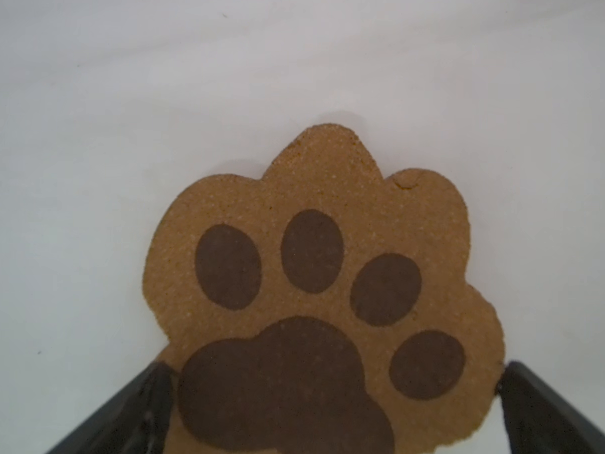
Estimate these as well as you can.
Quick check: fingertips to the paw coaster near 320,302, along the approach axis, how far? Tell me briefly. 10 mm or so.
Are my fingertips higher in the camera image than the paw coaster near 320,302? No.
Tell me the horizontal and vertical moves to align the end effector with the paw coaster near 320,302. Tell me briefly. Approximately 2 mm left and 18 mm up.
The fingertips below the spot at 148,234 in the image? Yes.
